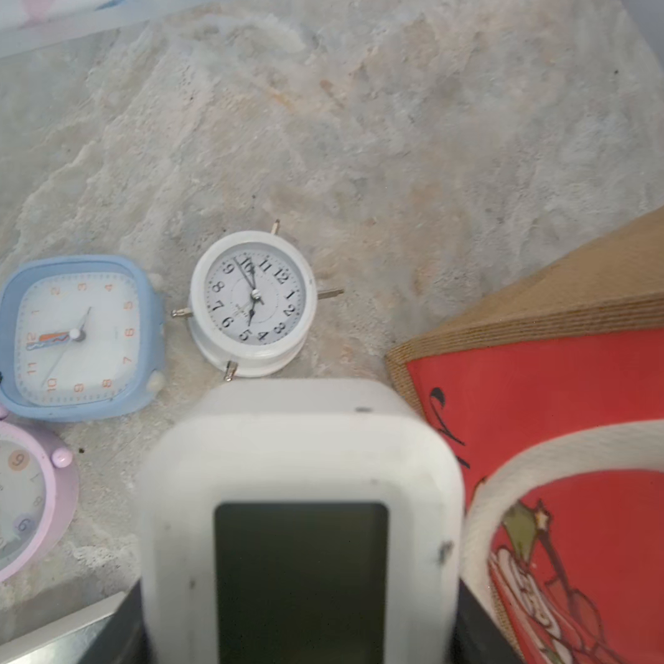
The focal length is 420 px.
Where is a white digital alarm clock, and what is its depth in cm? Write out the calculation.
Location: (297, 464)
Opposite edges: (139, 539), (458, 539)
Apparent size = 458 - 139 = 319 px
Real size ≈ 5.0 cm
Distance from the camera = focal length · real size / apparent size = 420 · 5.0 / 319 = 6.6 cm
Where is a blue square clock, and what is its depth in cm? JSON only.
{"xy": [76, 339], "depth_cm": 24.9}
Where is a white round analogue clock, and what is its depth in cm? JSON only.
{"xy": [254, 302], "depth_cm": 27.0}
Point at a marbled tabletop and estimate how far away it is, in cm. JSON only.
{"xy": [369, 148], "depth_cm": 35.7}
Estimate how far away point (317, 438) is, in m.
0.066
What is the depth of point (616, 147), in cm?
40.8
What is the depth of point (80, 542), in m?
0.259
